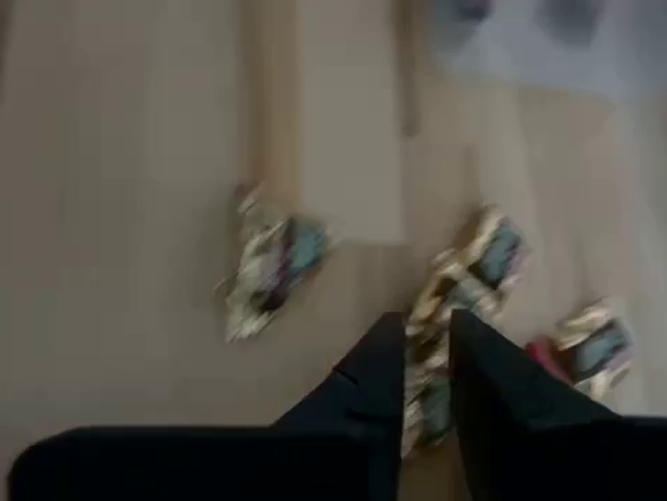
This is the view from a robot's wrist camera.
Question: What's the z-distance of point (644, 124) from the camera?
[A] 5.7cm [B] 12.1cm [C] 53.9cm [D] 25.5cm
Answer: [D] 25.5cm

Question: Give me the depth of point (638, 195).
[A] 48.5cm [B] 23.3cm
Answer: [B] 23.3cm

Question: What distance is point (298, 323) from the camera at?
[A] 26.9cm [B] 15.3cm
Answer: [B] 15.3cm

